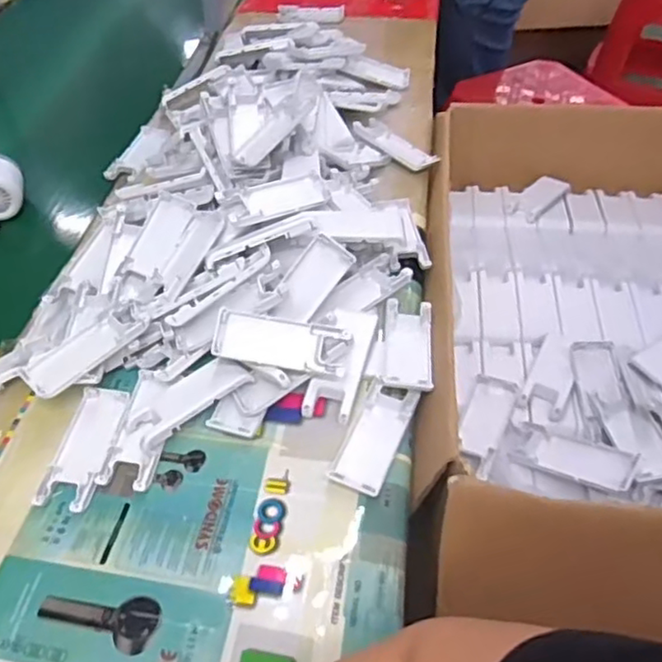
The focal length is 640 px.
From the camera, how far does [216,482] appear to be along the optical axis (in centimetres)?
46.9

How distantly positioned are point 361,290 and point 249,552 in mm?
251

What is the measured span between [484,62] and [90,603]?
133.0 centimetres

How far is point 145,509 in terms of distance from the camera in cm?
45.1

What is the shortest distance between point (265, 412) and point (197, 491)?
0.083m

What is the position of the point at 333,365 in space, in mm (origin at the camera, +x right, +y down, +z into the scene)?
(1, 28, 494)

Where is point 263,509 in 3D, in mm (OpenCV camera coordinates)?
(-49, 129, 453)

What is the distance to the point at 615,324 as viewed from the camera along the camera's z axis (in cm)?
66.1

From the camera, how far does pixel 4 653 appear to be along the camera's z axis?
0.382 meters

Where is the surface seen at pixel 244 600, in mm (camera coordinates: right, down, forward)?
(-56, 175, 406)

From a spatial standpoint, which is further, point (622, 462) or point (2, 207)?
point (2, 207)

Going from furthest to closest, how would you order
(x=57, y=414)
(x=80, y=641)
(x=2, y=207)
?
(x=2, y=207) → (x=57, y=414) → (x=80, y=641)

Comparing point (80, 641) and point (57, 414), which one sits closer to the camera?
point (80, 641)

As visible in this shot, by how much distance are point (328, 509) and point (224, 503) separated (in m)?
0.076

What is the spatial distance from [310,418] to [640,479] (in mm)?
259

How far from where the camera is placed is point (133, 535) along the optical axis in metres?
0.436

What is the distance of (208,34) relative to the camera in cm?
98.7

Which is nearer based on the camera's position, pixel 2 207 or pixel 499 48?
pixel 2 207

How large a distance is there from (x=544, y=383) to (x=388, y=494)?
222 mm

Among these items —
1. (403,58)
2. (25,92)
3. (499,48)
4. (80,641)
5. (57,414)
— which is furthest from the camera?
(499,48)

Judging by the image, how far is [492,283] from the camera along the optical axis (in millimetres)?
706

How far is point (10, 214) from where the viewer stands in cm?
69.3

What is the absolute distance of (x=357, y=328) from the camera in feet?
1.736
